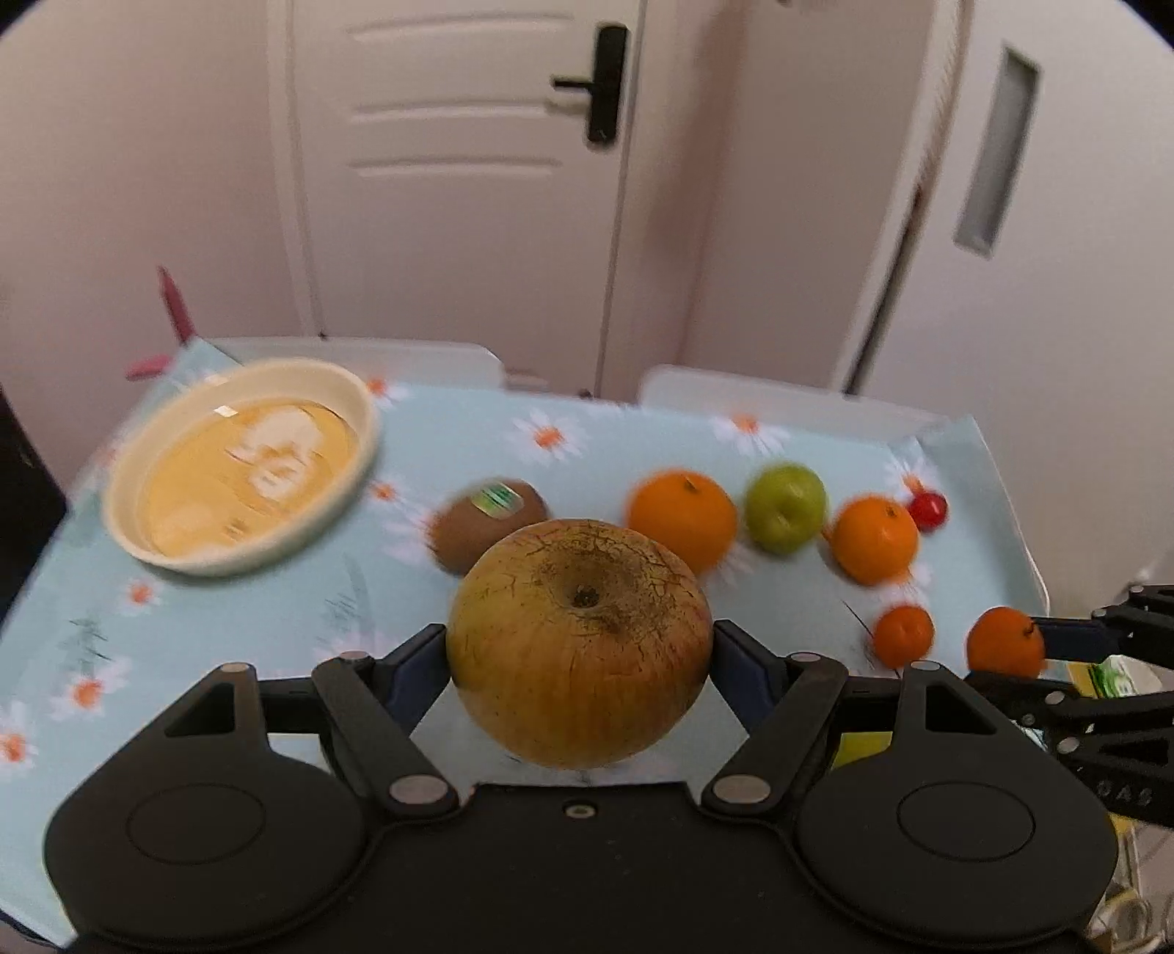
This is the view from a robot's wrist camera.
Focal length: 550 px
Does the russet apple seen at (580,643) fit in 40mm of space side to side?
No.
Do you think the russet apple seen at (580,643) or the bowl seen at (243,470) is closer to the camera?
The russet apple.
